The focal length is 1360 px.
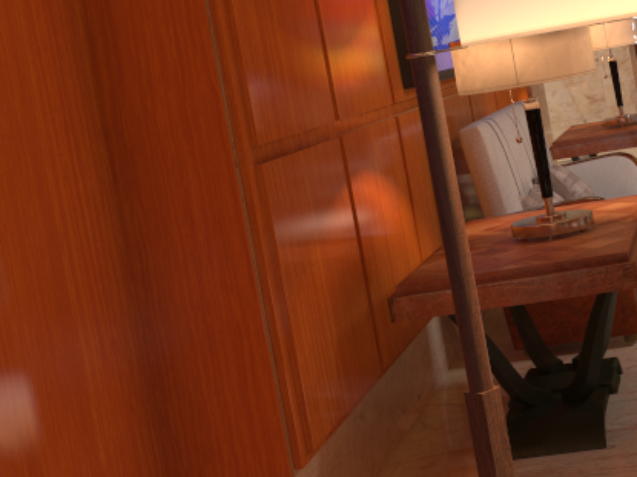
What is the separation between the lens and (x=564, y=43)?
4066 mm

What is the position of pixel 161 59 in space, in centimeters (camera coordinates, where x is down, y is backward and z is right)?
(-45, -347, -39)

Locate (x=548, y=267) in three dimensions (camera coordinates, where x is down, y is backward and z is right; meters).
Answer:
(0.08, -3.81, 0.65)

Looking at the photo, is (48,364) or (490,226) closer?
(48,364)

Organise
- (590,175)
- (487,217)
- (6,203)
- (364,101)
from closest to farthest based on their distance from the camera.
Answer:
(6,203), (364,101), (487,217), (590,175)

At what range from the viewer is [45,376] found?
3120mm

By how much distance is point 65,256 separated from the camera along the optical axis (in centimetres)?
327

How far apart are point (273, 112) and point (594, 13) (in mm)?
2300

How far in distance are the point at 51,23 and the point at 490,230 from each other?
1.90m

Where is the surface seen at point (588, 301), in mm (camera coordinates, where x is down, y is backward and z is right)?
(246, -5224, 1041)

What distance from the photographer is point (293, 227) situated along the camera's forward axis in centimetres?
370

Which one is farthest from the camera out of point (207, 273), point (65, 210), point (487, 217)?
point (487, 217)

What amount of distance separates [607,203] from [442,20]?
1436 millimetres

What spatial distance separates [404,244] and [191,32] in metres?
1.64

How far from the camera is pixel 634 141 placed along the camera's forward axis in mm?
7783

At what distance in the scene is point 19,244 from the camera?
121 inches

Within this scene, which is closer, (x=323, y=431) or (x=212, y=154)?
(x=212, y=154)

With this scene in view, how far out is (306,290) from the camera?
3.73 meters

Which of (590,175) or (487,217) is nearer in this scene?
(487,217)

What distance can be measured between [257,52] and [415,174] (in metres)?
1.67

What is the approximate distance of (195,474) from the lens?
3629mm

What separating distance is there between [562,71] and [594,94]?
11.5 metres

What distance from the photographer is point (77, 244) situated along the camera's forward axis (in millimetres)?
3337
